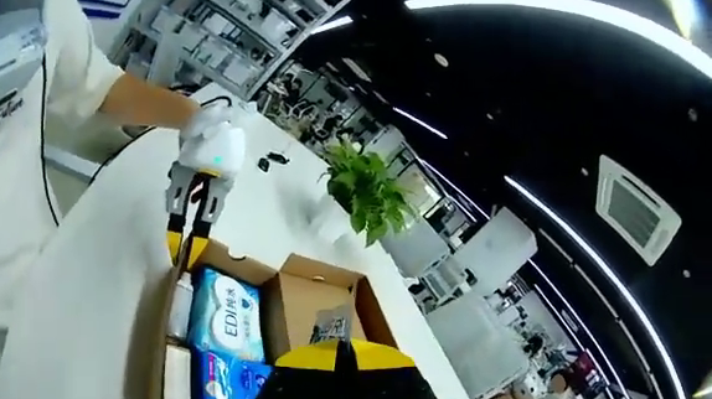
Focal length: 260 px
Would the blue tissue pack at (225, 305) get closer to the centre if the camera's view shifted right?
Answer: no
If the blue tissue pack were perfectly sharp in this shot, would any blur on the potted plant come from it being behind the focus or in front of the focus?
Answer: behind the focus
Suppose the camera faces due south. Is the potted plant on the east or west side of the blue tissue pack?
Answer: west
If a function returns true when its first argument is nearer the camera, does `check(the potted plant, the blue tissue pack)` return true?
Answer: no
